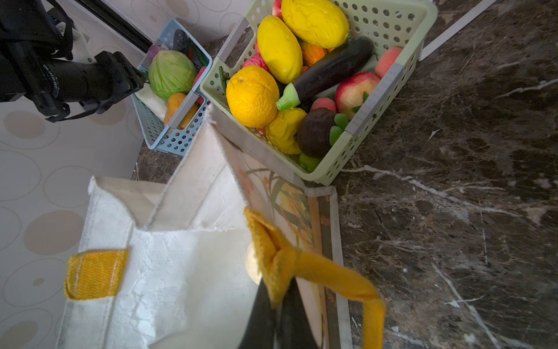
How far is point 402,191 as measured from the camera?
9.46 inches

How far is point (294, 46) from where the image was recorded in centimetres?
26.9

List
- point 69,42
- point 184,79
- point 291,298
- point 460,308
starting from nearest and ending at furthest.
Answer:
point 291,298 → point 460,308 → point 69,42 → point 184,79

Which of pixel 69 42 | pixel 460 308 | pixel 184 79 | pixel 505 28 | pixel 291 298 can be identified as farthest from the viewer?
pixel 184 79

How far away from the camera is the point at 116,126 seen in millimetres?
582

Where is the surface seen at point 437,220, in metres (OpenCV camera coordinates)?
(0.176, 0.050, 0.218)

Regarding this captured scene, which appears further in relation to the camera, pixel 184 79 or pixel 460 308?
pixel 184 79

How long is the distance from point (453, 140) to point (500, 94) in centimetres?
6.4

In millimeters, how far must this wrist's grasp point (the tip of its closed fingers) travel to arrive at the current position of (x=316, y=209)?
190

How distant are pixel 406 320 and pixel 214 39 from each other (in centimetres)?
68.6

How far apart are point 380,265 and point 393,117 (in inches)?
7.09

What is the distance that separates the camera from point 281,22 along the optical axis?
29.2 cm

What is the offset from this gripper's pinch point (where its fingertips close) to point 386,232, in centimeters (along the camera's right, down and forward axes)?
(13.1, 1.7, 14.3)

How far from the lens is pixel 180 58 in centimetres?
40.6

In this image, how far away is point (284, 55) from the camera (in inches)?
10.49

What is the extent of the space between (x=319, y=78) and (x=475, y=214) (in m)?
0.225

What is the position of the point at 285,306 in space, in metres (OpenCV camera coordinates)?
(0.002, 0.045, 0.070)

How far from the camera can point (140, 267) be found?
211 millimetres

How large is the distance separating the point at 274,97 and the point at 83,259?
25.7 centimetres

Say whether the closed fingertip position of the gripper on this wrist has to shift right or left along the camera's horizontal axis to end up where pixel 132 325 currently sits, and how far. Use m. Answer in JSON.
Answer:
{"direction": "left", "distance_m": 0.163}

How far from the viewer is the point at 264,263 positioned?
7.6 centimetres

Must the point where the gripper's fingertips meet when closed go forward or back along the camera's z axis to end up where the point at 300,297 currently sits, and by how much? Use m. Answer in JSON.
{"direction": "back", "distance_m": 0.020}

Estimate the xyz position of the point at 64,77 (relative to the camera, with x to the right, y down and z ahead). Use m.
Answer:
(-0.302, -0.125, 0.273)

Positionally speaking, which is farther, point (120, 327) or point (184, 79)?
point (184, 79)

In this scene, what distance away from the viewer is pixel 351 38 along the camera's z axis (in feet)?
0.920

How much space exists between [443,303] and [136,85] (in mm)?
560

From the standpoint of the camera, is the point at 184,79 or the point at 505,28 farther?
the point at 184,79
